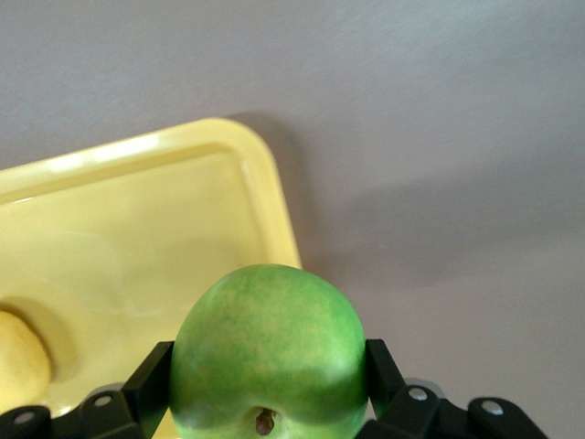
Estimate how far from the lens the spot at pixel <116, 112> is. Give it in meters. 0.240 meters
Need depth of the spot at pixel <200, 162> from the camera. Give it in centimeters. 24.6 centimeters
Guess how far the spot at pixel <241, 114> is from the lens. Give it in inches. 9.3 inches
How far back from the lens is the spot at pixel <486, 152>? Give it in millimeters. 234 millimeters
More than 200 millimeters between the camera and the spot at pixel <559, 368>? yep
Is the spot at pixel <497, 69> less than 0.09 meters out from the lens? nope
